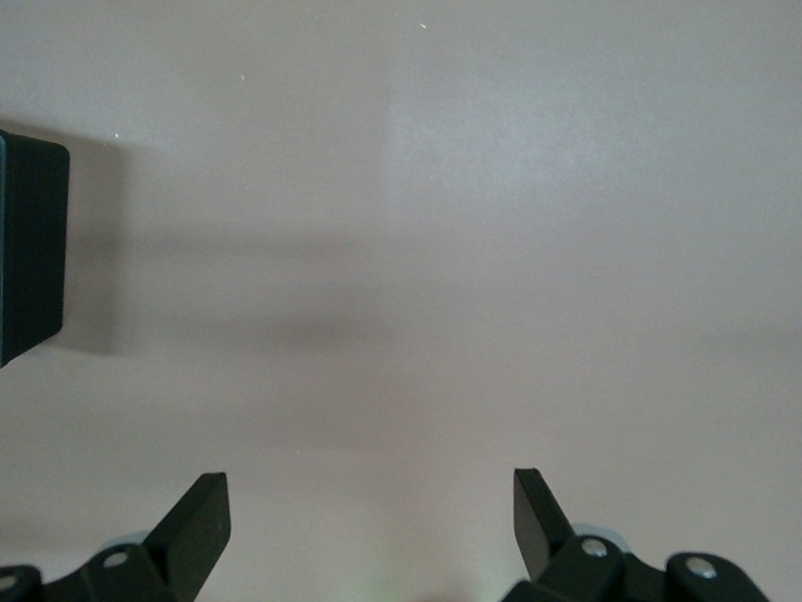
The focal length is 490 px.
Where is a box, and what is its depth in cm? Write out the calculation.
Position in the image: (31, 243)
Edge pixels: (35, 139), (35, 346)
Size in the image = 346 − 139 = 207 px
Physical size ≈ 21.9 cm
Distance from the camera = focal length × physical size ÷ size in the image = 490 × 21.9 ÷ 207 = 51.8 cm
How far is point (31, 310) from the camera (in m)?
0.512
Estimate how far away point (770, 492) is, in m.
0.619
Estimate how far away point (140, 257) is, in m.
0.561
